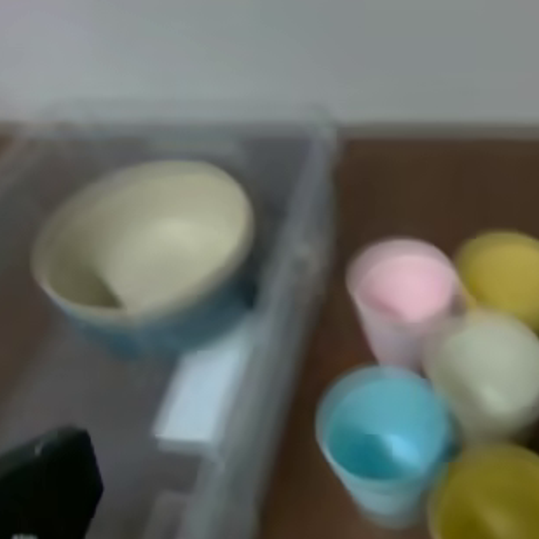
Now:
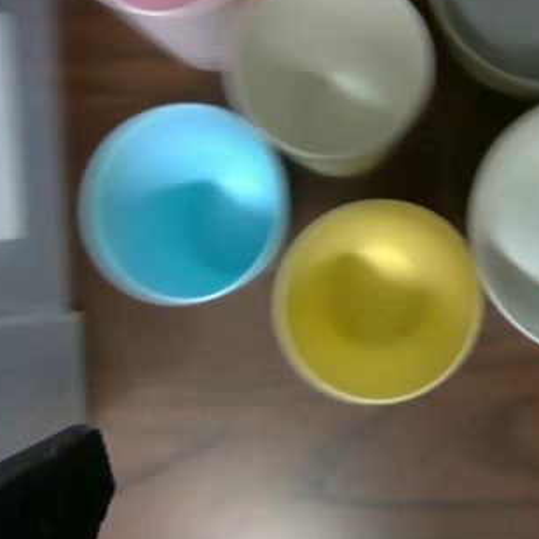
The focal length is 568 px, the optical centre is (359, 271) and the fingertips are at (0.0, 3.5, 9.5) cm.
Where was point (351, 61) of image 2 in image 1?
[496, 381]
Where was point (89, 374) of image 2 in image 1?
out of view
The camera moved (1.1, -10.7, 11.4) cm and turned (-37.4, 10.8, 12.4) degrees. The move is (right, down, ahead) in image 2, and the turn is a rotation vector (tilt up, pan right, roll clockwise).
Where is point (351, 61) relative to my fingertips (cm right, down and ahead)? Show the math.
Match in image 1: (496, 381)
Lens distortion: small
Corrected for the turn = (496, 381) rotated by (37.4, -10.8, -12.4) degrees = (370, -31)
Shift in y = -31 - 61 = -92 px
Pixels from centre = -31 - 271 = -302 px
Depth = (focal length * move down - pixels from centre * move ahead) / shift = (568 * (-10.7) - (-302) * 11.4) / (-92) = (-6077.6 - (-3442.8)) / (-92) = -2634.8 / (-92) = 28.6 cm
Right of the camera = (x - centre x) * depth / focal length = (351 - 359) * 28.6 / 568 = -0.4 cm
Down from the camera = (y - centre y) * depth / focal length = (61 - 271) * 28.6 / 568 = -10.6 cm
Offset = (right, down, depth) - fingertips = (-0.4, -10.6, 28.6) - (0.0, 3.5, 9.5) = (-0.4, -14.1, 19.1) cm
Would the fingertips close on that exact spot? no
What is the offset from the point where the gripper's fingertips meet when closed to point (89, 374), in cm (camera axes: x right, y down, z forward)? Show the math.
Match in image 1: out of view, so can't triangulate
Depth by eye ~ 29.6 cm
Right of the camera = (x - centre x) * depth / focal length = (89 - 359) * 29.6 / 568 = -14.1 cm
Down from the camera = (y - centre y) * depth / focal length = (374 - 271) * 29.6 / 568 = 5.4 cm
Offset = (right, down, depth) - fingertips = (-14.1, 5.4, 29.6) - (0.0, 3.5, 9.5) = (-14.1, 1.9, 20.1) cm
Would the fingertips close on that exact spot? no
